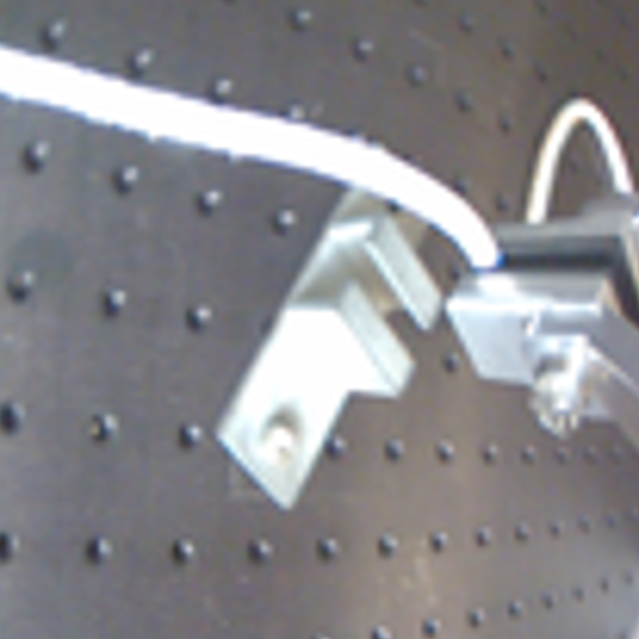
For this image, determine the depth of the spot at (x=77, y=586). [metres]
It's about 0.158 m away.

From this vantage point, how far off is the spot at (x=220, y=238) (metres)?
It's 0.183 m away.

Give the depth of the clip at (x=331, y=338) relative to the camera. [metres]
0.184 m from the camera.

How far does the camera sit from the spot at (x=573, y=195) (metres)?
I'd estimate 0.280 m.

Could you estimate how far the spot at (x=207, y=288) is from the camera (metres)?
I'd estimate 0.181 m.

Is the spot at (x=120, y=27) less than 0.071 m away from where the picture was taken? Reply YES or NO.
NO

